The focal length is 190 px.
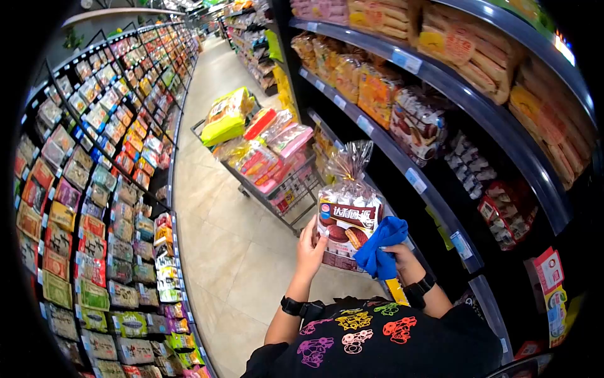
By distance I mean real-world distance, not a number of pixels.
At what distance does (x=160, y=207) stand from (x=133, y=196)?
2.086 ft

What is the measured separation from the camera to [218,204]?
181.3cm

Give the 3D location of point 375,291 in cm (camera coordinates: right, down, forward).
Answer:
(47.3, 72.7, 117.9)

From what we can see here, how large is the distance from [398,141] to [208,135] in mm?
771

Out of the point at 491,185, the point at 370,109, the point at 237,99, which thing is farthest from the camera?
the point at 237,99

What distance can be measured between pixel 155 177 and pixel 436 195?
281.3 cm

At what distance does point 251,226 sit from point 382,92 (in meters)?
1.485

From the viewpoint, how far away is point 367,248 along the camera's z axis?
14.65 inches

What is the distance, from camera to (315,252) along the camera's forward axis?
39.6 centimetres

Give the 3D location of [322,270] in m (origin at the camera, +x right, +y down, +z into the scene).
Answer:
(0.098, 0.615, 1.362)

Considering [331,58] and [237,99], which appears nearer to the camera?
[331,58]

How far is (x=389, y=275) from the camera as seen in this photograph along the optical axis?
1.172ft

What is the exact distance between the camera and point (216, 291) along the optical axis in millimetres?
1359

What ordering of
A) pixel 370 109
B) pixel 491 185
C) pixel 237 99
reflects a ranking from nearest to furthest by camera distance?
pixel 491 185 → pixel 370 109 → pixel 237 99

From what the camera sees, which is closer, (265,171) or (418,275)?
(418,275)

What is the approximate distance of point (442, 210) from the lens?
429mm

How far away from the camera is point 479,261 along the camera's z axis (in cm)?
32.7

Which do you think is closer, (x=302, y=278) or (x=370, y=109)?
(x=302, y=278)

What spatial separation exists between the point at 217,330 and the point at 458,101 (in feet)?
6.499

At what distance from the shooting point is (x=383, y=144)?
584mm

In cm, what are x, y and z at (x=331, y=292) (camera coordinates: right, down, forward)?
(16.0, 74.3, 124.8)

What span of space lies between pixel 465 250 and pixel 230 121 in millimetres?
951

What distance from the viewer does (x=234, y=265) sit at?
1473mm
